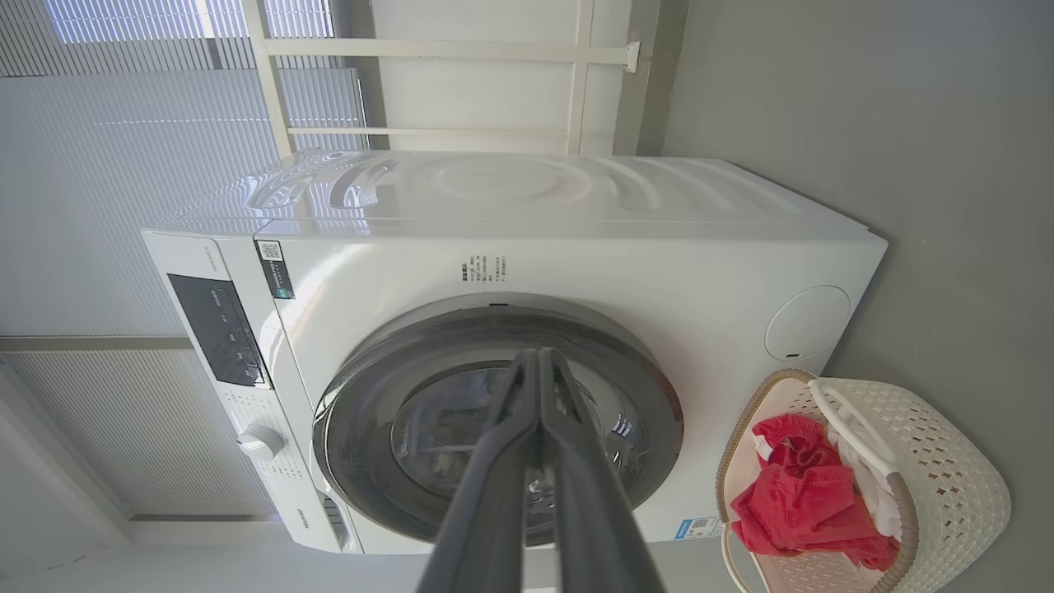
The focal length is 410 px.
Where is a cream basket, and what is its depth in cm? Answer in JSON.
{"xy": [945, 483], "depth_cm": 28.2}
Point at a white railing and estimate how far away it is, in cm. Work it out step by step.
Location: (580, 54)
Edge pixels: (259, 78), (585, 78)
Size in pixels = 585 - 259 = 326 px
Physical size: about 73.7 cm
Depth = focal length * physical size / size in pixels = 410 * 73.7 / 326 = 92.7 cm
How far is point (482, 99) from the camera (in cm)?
103.2
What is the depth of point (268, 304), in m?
0.40
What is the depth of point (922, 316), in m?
0.39
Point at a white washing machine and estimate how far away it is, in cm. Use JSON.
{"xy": [375, 268], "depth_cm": 38.6}
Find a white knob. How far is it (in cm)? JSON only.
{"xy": [261, 443], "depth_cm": 49.3}
